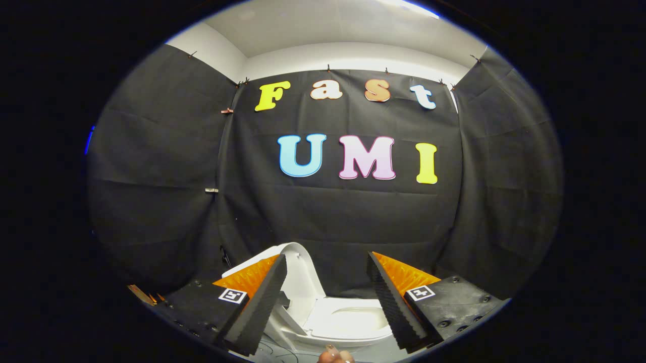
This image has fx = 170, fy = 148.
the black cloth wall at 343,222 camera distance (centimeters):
91.1
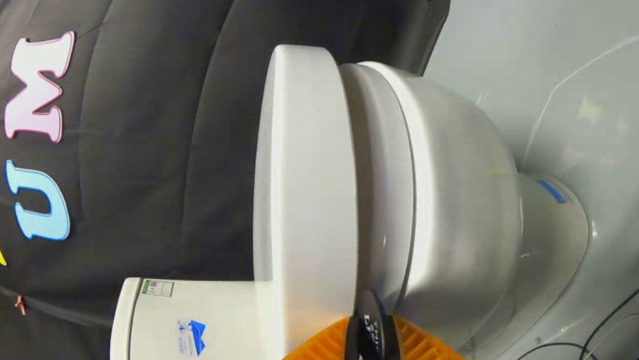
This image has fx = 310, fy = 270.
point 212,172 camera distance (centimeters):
76.1
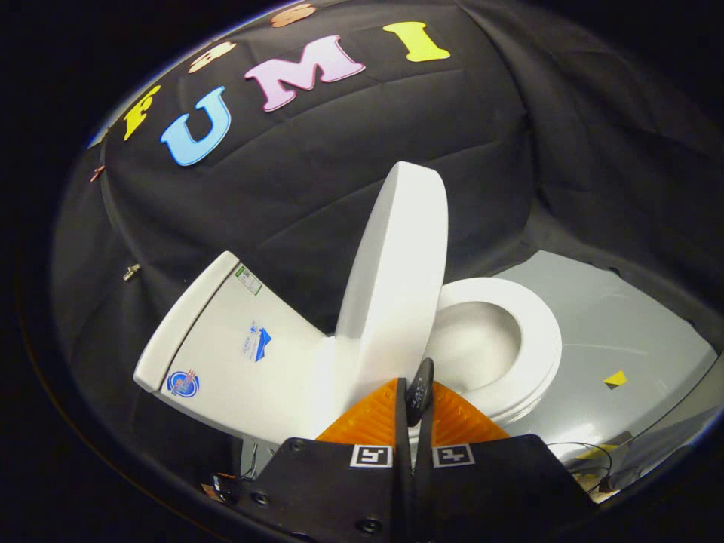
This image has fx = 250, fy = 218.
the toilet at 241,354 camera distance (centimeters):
31.8
